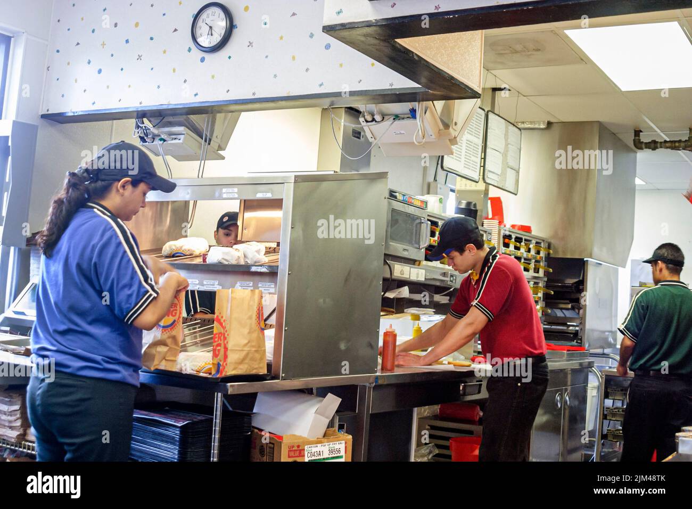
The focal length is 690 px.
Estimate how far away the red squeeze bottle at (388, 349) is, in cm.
357.2
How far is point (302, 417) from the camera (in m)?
2.961
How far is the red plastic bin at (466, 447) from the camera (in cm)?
397.7
